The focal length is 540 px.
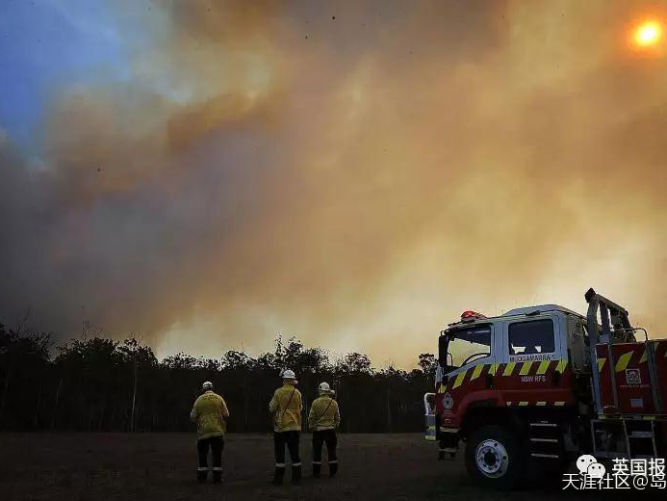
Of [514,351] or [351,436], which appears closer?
[514,351]

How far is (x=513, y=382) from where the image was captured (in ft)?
34.3

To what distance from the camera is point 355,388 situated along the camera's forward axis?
76.9 metres

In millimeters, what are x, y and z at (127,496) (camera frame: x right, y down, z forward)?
(-3727, 4452, 9846)

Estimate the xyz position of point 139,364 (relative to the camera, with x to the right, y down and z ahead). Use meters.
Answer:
(-23.10, 13.57, 64.64)

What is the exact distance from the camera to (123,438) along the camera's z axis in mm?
34415

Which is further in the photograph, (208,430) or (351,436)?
(351,436)

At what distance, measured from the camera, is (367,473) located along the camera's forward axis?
45.5 ft

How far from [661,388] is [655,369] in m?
0.31

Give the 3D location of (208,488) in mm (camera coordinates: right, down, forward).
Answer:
(-2449, 4666, 10649)

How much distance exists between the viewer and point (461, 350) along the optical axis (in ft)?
37.7

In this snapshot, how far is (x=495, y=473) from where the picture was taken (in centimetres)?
1026

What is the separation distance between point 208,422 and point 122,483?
2315 mm

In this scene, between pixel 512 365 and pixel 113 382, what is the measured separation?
5776 centimetres

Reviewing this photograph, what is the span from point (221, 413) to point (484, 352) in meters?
5.72

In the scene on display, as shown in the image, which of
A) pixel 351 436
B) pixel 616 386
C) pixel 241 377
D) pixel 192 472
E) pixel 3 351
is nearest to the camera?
pixel 616 386

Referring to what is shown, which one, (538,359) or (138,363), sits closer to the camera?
(538,359)

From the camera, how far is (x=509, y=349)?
10.7 m

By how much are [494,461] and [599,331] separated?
327cm

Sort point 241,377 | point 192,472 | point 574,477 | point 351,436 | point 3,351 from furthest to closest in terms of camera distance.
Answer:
point 241,377 → point 3,351 → point 351,436 → point 192,472 → point 574,477

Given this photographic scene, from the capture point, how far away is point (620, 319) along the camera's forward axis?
12.2m

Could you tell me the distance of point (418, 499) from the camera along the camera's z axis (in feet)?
31.1

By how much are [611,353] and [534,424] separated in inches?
76.2
